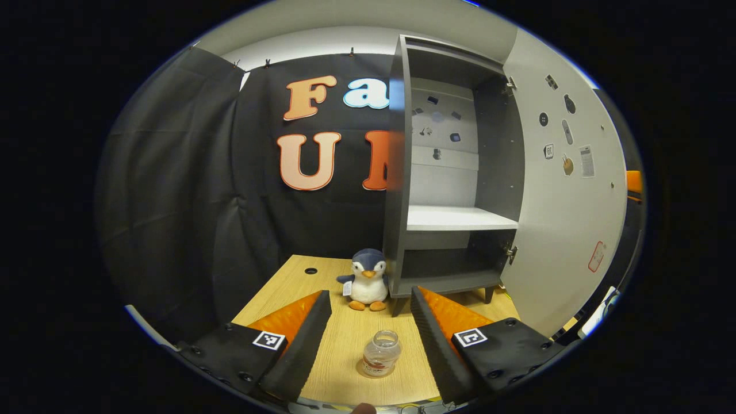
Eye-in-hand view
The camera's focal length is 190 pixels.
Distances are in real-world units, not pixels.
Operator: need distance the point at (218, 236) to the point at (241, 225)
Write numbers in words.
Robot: Fifteen centimetres.
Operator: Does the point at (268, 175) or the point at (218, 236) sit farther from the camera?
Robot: The point at (268, 175).
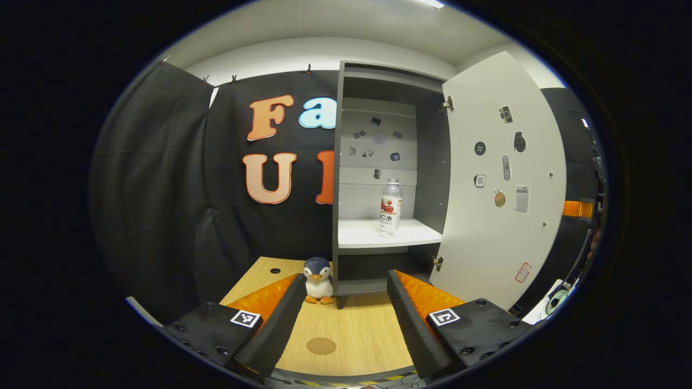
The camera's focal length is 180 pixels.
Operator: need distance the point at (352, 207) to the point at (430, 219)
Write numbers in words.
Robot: Thirty-three centimetres.
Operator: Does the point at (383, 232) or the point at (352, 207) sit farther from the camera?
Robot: The point at (352, 207).
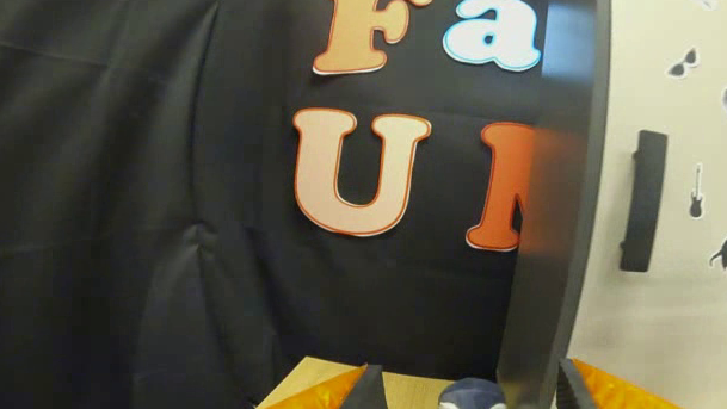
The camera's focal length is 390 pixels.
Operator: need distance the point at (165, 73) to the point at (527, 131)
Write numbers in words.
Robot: Eighty-seven centimetres.
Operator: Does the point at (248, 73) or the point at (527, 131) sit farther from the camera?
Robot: The point at (248, 73).
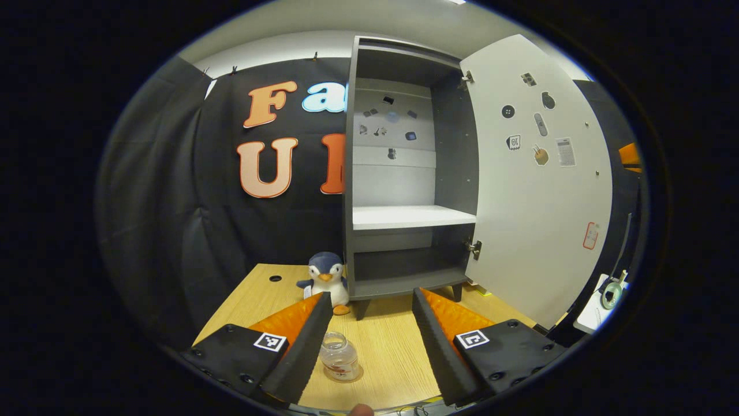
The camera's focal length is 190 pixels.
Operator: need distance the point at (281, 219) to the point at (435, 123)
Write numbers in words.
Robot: Eighty-four centimetres.
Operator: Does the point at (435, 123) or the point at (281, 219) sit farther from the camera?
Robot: The point at (281, 219).
